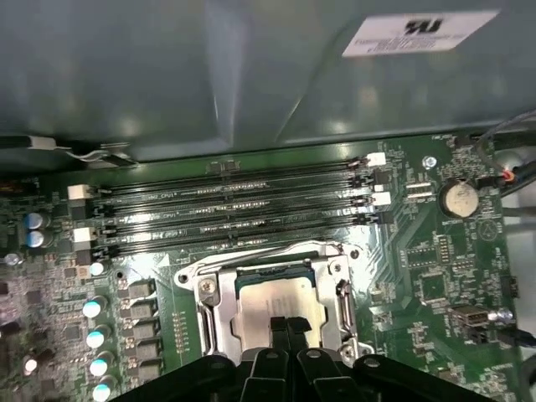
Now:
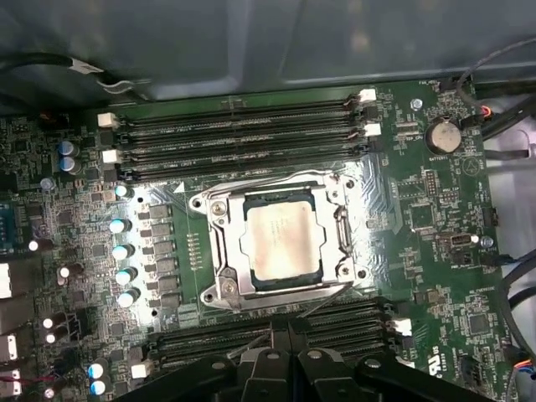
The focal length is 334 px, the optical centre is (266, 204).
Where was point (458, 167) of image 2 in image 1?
[474, 231]
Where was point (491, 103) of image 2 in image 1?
[509, 155]
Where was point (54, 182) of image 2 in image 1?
[21, 257]
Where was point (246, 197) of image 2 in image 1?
[238, 272]
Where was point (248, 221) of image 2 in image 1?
[240, 300]
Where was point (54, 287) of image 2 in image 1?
[20, 376]
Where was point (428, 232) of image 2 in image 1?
[440, 304]
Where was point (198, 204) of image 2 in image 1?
[184, 280]
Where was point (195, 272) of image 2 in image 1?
[181, 355]
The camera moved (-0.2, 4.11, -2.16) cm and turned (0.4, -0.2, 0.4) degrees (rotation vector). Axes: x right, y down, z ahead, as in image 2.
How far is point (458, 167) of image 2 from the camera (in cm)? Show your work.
In image 1: (474, 231)
Lens distortion: small
Corrected for the turn = (474, 231) rotated by (-0.4, 0.2, -0.4) degrees = (476, 232)
Parallax in y = 232 − 167 = 65 px
Pixels from centre = 232 − 204 = 28 px
Depth = (focal length × move down − pixels from centre × move ahead) ÷ parallax = (334 × 4.11 − 28 × (-2.16)) ÷ 65 = (1372.74 − (-60.48)) ÷ 65 = 1433.22 ÷ 65 = 22.0 cm
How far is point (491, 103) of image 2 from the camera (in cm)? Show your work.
In image 1: (509, 155)
Lens distortion: small
Corrected for the turn = (509, 155) rotated by (-0.4, 0.2, -0.4) degrees = (510, 156)
Parallax in y = 156 − 103 = 53 px
Pixels from centre = 156 − 204 = -48 px
Depth = (focal length × move down − pixels from centre × move ahead) ÷ parallax = (334 × 4.11 − (-48) × (-2.16)) ÷ 53 = (1372.74 − 103.68) ÷ 53 = 1269.06 ÷ 53 = 23.9 cm
